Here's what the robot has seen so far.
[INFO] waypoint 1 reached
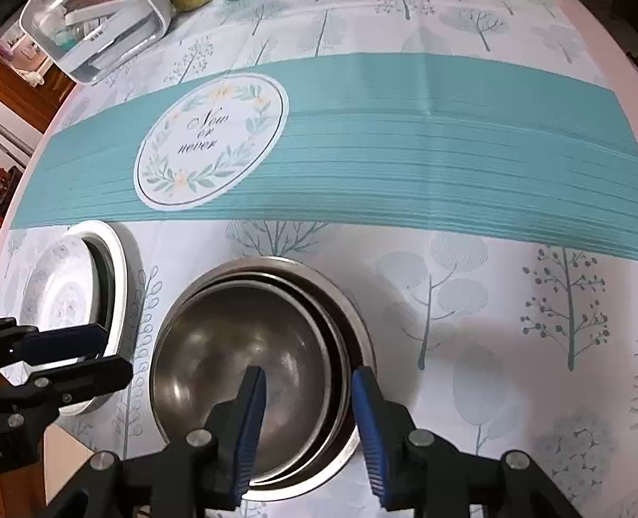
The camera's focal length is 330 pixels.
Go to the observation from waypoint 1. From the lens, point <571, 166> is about 225 mm away.
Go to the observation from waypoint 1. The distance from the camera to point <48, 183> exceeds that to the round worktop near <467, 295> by 219 mm.
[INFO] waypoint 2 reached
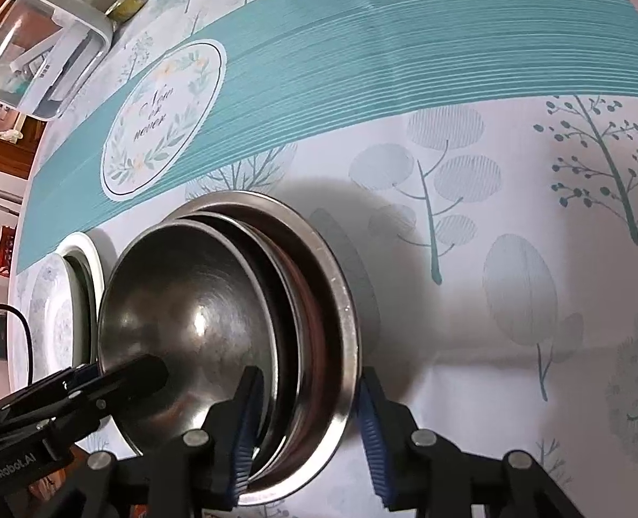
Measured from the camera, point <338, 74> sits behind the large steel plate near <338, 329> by 90 mm.
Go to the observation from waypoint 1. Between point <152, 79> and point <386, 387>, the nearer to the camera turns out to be point <386, 387>.
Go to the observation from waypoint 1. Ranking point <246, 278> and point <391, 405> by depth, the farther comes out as point <246, 278>.
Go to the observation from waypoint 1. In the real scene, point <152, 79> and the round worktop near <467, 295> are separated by 546 mm, point to point.
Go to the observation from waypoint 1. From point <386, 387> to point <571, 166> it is 253 mm.
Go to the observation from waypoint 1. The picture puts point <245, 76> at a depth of 364 mm.
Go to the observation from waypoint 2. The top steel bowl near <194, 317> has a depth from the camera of 150 mm.
